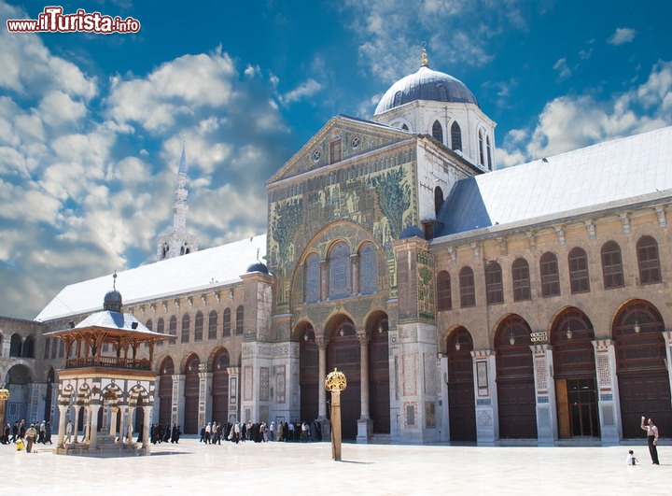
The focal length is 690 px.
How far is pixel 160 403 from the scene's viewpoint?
4378 cm

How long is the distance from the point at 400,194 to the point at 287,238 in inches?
293

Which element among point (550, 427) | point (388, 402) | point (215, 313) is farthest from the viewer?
point (215, 313)

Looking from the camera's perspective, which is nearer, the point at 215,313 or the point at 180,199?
the point at 215,313

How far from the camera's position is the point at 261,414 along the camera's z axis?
34906 mm

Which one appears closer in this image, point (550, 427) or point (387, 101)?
point (550, 427)

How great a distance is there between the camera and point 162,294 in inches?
1741

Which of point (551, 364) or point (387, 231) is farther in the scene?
point (387, 231)

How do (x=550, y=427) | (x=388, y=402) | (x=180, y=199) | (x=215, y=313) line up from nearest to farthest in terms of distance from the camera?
(x=550, y=427), (x=388, y=402), (x=215, y=313), (x=180, y=199)

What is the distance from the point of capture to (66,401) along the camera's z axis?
1066 inches

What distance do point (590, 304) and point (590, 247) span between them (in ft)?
7.38

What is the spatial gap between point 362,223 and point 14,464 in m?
18.5

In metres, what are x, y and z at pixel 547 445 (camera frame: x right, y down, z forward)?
(8.11, 7.55, 26.45)

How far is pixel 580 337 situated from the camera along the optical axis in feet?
88.2

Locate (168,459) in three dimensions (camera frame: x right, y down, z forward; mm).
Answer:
(-5619, 7074, 23125)

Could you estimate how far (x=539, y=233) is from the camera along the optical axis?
28125 millimetres

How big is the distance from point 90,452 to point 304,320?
1278 centimetres

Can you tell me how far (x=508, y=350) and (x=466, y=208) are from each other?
7.49 metres

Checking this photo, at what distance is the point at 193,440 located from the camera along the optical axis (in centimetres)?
3634

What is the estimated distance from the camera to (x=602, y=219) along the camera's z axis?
86.7 feet

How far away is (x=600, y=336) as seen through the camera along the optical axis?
1017 inches

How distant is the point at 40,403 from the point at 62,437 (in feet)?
91.4

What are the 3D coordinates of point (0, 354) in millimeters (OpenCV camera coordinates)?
(-24786, 7860, 50938)
